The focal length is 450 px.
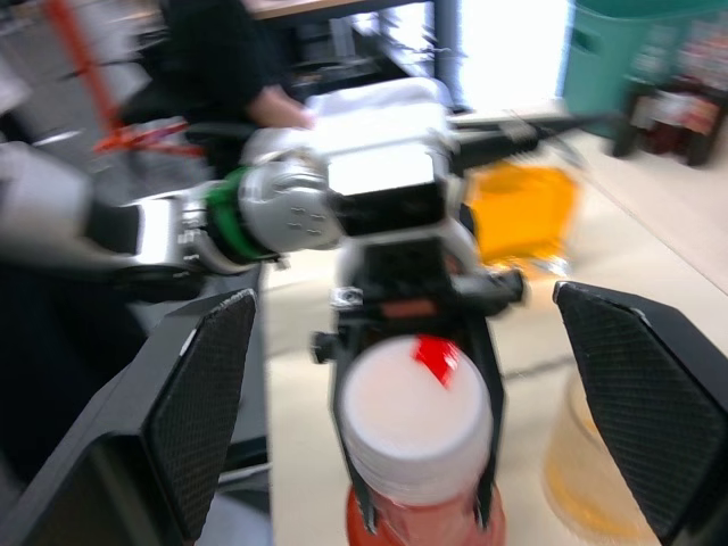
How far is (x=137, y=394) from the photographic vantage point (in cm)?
6.2

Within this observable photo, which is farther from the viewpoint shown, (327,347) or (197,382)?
(327,347)

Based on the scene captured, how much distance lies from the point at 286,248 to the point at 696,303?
0.339 m

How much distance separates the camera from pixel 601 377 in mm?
84

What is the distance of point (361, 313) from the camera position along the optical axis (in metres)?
0.172

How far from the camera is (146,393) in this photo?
0.062 m

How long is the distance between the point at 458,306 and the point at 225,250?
0.567 feet

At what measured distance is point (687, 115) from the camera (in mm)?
500

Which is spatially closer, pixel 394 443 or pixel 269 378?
pixel 394 443

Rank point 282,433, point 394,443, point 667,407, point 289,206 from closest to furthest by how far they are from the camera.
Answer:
point 667,407, point 394,443, point 289,206, point 282,433

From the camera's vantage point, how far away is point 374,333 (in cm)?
17.2

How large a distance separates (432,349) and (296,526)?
22.6 centimetres

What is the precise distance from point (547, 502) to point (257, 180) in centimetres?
25.8

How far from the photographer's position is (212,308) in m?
0.082

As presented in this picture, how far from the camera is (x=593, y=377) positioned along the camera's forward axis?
0.087 meters

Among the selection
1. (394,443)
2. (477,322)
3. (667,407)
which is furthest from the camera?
(477,322)

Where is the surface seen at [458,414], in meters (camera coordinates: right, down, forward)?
(0.020, 0.030, 0.094)

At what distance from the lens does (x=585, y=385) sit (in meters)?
0.090

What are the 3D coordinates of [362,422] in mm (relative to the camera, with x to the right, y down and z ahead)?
(0, 33, 96)

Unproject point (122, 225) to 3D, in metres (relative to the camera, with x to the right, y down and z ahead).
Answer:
(-0.156, -0.028, 0.288)

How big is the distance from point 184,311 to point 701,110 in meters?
0.606

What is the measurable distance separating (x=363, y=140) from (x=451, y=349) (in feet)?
0.253

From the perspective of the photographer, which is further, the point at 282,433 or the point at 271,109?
the point at 271,109
